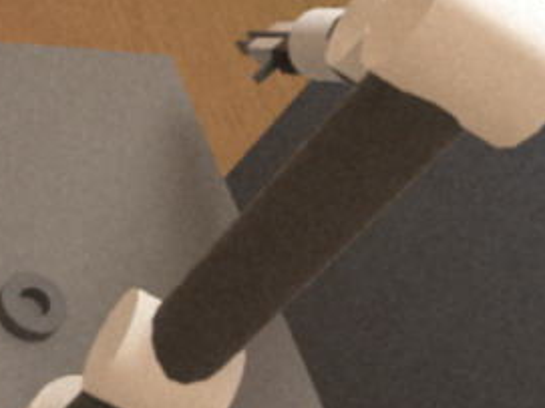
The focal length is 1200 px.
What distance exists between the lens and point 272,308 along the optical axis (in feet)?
2.881

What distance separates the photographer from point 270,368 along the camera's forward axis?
50.32 inches

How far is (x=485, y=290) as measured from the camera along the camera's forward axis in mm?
1465

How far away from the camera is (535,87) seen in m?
0.710

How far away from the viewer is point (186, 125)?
4.692 feet

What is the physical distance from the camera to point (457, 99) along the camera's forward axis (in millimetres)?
720
